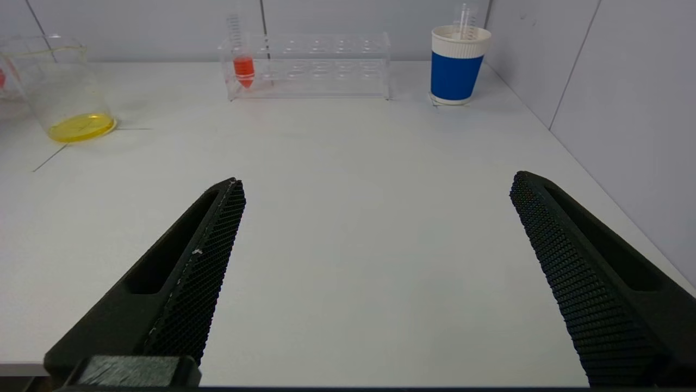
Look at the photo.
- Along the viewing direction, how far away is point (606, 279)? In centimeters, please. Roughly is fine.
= 8
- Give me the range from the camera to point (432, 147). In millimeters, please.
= 413
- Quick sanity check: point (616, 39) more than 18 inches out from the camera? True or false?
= False.
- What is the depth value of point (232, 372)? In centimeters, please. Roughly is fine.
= 21
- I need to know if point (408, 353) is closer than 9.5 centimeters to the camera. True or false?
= False.
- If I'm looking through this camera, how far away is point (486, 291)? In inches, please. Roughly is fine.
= 10
